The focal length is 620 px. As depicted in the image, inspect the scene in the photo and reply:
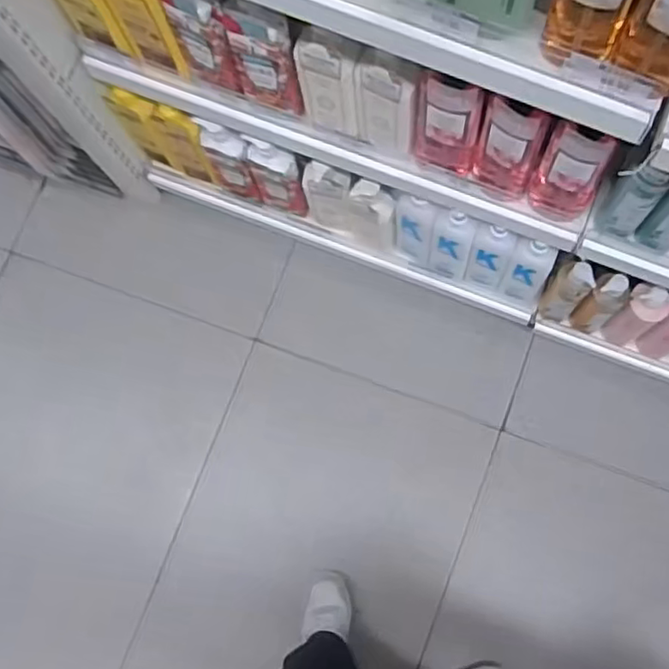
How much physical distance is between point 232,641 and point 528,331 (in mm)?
965

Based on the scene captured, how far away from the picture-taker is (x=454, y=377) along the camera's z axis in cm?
145.2

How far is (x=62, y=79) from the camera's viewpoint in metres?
1.24

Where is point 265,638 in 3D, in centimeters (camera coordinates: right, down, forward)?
(-15.3, 67.7, 133.1)

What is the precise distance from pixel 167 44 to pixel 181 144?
10.56 inches

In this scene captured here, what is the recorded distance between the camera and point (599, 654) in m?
1.39

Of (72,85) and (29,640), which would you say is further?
(29,640)

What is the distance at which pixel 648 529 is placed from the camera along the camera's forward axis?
141.5 centimetres

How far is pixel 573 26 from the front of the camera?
0.71 m

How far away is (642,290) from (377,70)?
60.5 cm

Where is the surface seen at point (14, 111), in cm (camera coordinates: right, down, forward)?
(-55.5, -38.2, 127.4)

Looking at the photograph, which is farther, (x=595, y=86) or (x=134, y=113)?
(x=134, y=113)

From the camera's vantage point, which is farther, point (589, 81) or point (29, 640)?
point (29, 640)

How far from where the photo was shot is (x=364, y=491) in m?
1.36

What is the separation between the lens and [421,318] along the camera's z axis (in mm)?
1482

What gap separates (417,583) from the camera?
1312 mm

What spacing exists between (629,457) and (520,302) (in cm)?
54.8

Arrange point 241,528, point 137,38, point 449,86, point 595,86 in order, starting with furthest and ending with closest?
point 241,528 > point 137,38 > point 449,86 > point 595,86

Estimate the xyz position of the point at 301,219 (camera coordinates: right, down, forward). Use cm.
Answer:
(-6.3, -24.4, 143.9)

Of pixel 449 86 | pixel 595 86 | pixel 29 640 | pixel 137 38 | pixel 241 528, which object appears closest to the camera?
pixel 595 86

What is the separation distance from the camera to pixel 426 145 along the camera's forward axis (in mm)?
1050

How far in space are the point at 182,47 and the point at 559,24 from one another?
23.89 inches

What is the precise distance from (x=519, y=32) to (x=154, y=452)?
58.85 inches
